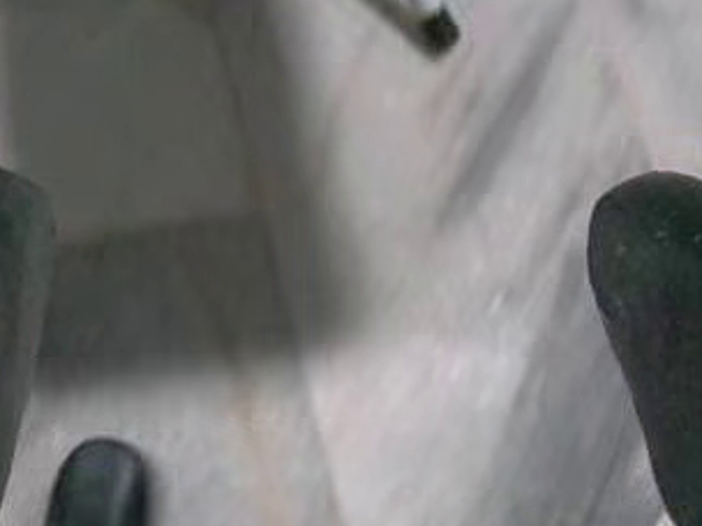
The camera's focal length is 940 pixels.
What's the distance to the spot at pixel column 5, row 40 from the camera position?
Around 73.6 centimetres.
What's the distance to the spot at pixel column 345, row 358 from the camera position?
Around 70.9 centimetres.
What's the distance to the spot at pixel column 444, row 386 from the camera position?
Around 71.5 centimetres.
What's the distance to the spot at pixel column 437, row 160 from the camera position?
Around 75.9 centimetres.
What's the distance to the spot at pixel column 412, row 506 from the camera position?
Around 69.0 centimetres.
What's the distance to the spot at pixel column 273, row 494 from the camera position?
Around 67.6 centimetres.
